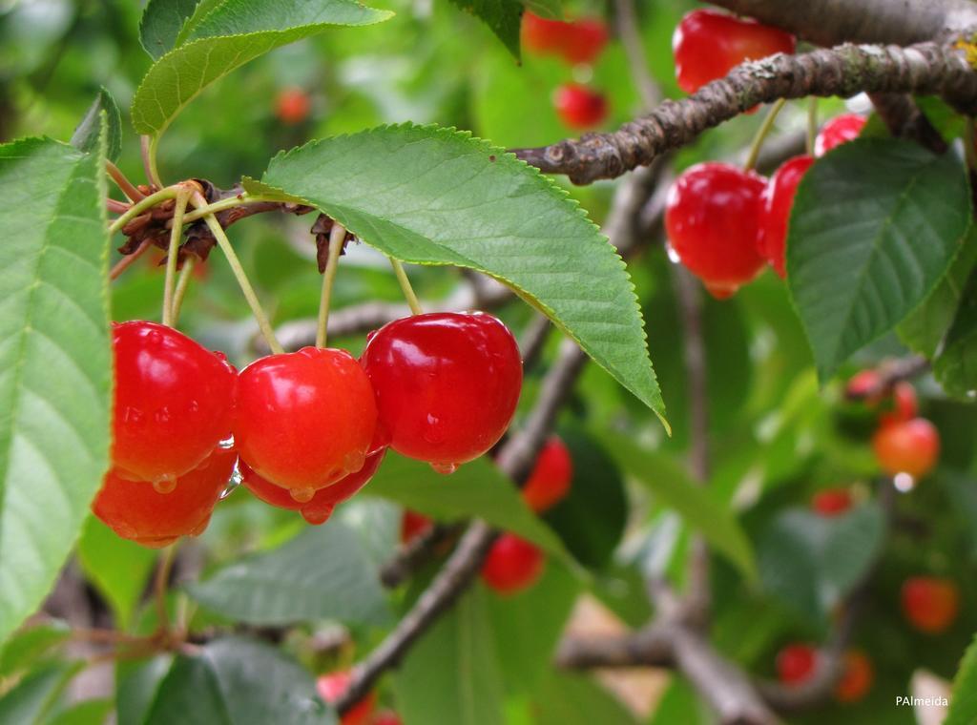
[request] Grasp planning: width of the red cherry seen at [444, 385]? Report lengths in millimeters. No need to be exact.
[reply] ~21 mm
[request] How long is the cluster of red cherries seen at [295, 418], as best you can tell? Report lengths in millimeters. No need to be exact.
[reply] ~56 mm
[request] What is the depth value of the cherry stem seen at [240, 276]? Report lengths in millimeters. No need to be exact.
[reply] ~208 mm
